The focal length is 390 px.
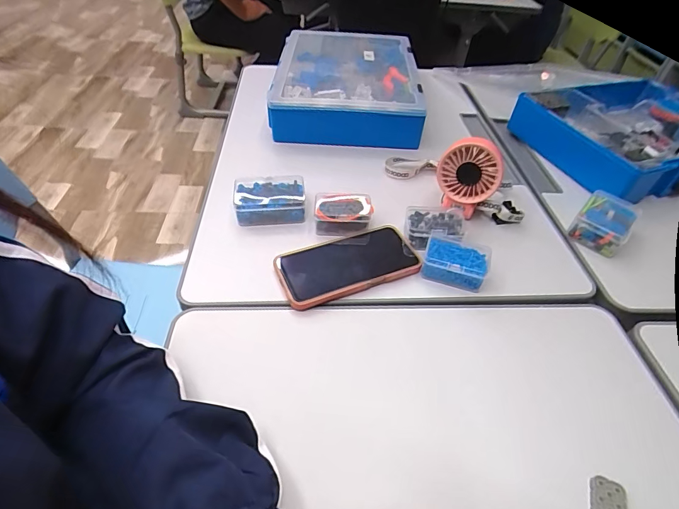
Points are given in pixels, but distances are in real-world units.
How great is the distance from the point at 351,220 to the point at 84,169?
5.187ft

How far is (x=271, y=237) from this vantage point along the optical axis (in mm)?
510

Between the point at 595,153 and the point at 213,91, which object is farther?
the point at 213,91

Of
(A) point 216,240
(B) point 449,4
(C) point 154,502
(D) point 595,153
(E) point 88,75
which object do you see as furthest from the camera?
(E) point 88,75

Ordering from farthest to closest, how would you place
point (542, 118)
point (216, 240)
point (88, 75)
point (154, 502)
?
point (88, 75) > point (542, 118) > point (216, 240) > point (154, 502)

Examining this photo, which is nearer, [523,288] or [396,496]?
[396,496]

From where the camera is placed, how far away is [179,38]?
171.0cm

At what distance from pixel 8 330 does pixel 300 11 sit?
5.395 feet

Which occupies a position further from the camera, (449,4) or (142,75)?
(142,75)

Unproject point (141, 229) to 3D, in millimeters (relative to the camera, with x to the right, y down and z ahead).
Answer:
(-706, -89, 1394)

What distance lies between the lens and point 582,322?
1.455 feet

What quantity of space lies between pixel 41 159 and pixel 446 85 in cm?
166.3

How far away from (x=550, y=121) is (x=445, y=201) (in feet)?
0.935

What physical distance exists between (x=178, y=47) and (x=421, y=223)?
174.9 cm

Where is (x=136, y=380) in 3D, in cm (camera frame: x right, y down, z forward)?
(-15.6, 9.6, 30.0)

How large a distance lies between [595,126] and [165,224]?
1.306 meters

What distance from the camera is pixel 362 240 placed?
51.3 centimetres

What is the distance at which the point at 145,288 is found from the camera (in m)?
0.794

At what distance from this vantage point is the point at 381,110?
63.3 centimetres

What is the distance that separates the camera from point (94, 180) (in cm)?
158.2

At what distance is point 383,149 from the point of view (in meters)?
0.673

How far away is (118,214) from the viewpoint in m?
1.443

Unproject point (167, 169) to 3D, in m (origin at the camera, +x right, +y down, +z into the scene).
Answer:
(-0.723, -0.357, 1.647)
